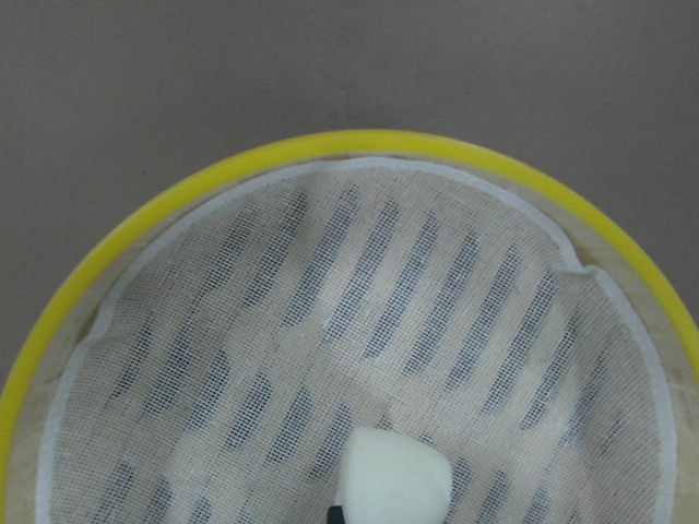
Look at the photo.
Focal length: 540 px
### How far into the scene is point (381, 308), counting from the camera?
19.7 centimetres

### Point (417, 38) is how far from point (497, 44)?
3.2 centimetres

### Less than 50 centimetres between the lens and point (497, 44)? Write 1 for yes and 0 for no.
1

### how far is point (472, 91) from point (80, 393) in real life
18.0 centimetres

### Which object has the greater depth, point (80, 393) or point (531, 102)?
point (531, 102)

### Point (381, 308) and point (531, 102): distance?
10.3 centimetres

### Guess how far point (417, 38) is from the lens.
21.1 centimetres

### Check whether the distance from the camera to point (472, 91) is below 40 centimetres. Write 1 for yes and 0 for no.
1

